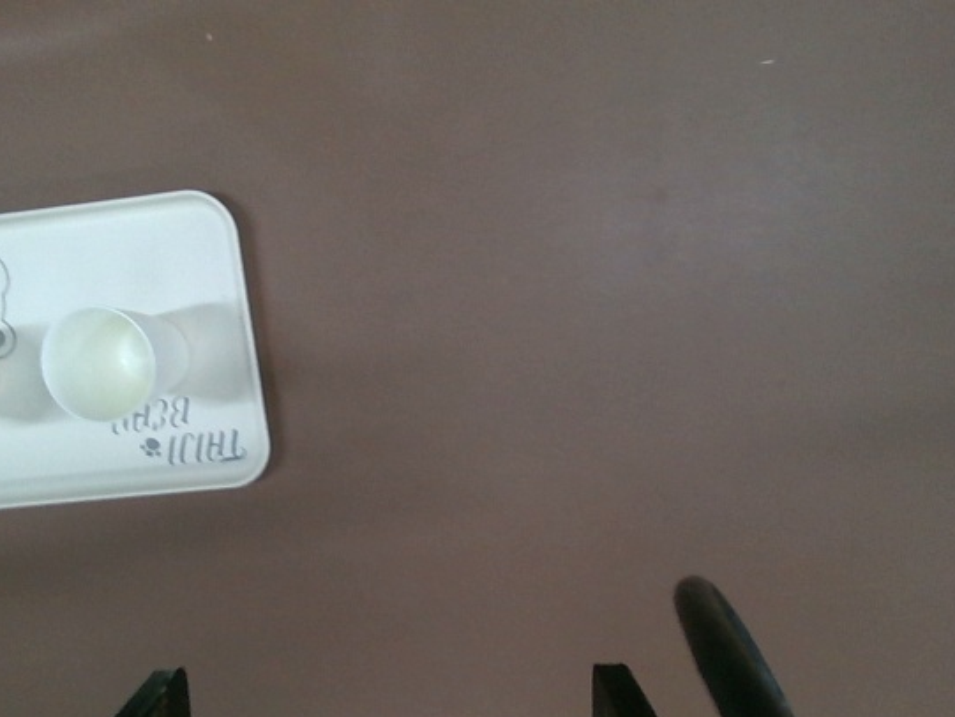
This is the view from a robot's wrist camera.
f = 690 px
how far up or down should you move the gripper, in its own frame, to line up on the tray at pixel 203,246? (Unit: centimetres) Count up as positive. 15.3
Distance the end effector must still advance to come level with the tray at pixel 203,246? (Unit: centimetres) 36.3
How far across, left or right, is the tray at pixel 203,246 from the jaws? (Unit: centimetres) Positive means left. 15.7
